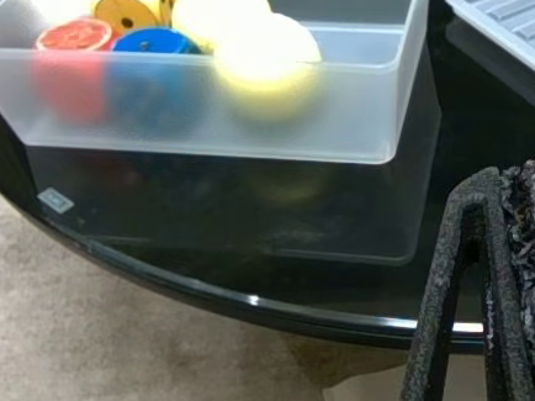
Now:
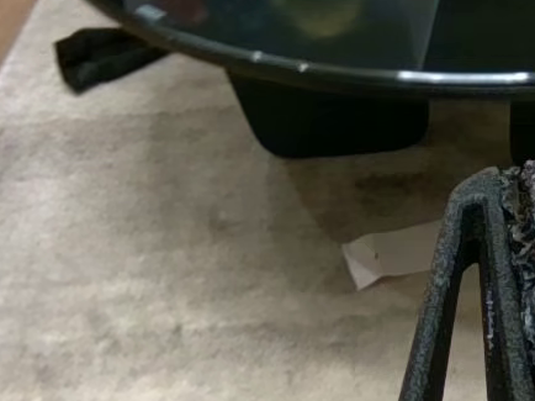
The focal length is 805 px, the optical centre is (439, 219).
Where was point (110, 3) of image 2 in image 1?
[14, 171]
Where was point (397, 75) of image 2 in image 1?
[378, 319]
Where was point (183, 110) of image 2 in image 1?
hidden
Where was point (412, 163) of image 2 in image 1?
hidden
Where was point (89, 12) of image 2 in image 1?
hidden
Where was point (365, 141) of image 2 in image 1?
hidden
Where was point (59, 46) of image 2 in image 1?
hidden
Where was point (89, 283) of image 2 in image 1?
out of view
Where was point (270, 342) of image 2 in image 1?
out of view
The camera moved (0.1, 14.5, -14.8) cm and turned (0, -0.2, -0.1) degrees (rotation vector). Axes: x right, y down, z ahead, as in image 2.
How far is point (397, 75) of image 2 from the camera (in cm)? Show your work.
Same point in image 1: (378, 319)
Lens distortion: small
Without the rotation = (378, 319) rotated by (0, 0.2, 0.1) degrees = (381, 319)
Shift in y = 319 - 75 = 244 px
Pixels from centre = 319 - 219 = 100 px
Depth = (focal length · move down - pixels from centre · move ahead) / shift = (805 · 14.5 - 100 · (-14.8)) / 244 = (11672.5 - (-1480)) / 244 = 13152.5 / 244 = 53.9 cm
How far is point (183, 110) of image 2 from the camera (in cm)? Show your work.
Same point in image 1: hidden, so can't triangulate
Depth by eye ≈ 118.8 cm
